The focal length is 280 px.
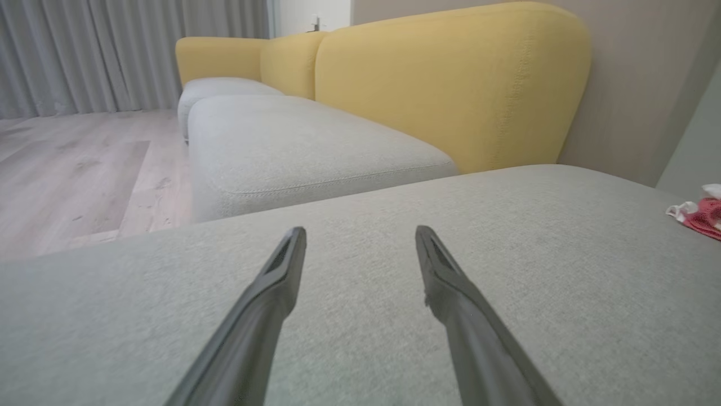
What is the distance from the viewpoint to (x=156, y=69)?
2734mm

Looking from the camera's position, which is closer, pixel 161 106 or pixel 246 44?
pixel 246 44

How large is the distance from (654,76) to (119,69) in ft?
12.47

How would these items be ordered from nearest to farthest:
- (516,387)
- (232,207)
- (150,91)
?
(516,387)
(232,207)
(150,91)

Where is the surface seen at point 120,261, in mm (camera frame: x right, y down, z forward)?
(-192, 38, 214)

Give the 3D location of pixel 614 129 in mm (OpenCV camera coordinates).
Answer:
(639, -213, 665)

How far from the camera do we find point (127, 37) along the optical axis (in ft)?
8.22

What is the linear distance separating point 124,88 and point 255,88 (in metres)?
2.01

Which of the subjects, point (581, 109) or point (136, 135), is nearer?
point (581, 109)

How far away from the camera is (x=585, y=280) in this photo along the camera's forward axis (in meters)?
0.21

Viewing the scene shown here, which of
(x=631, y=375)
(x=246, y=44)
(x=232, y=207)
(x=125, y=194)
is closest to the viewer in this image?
(x=631, y=375)

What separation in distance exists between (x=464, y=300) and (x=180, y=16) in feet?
12.29

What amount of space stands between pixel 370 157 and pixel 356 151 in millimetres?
34

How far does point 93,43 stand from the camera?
238.4 cm

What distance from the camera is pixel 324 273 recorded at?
7.94 inches

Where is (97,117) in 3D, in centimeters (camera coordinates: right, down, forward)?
(-243.9, -90.5, 243.1)

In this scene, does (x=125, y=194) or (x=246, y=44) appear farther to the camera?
(x=246, y=44)

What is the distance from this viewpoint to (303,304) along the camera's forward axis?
0.572 ft

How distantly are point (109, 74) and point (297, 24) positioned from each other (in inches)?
76.76

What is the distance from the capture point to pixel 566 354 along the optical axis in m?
0.15

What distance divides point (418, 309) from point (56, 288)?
0.25 metres

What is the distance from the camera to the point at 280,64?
1.86 meters

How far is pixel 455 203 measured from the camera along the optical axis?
0.32m
